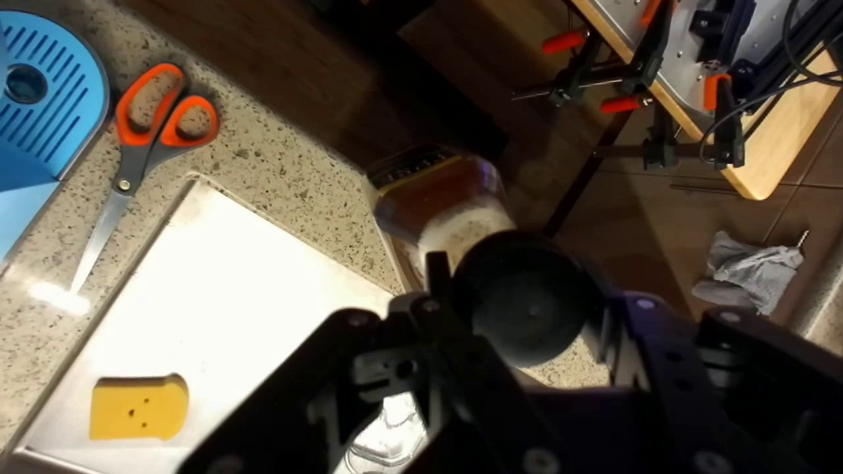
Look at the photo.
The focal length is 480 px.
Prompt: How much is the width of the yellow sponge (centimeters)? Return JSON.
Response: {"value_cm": 7.0}

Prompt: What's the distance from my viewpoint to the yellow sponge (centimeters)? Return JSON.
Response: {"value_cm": 56.7}

